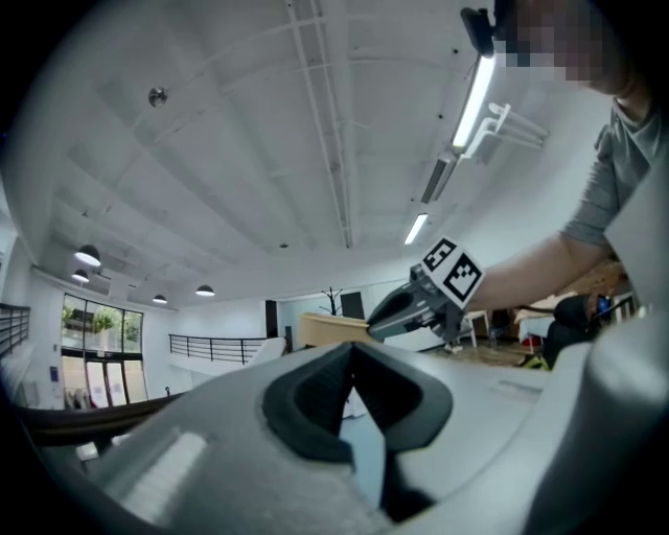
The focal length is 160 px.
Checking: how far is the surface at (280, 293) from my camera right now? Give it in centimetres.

approx. 480.5 cm

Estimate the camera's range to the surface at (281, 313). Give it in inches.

approx. 225.8 in

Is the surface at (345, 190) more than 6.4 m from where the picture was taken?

no

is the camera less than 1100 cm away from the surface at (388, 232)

yes

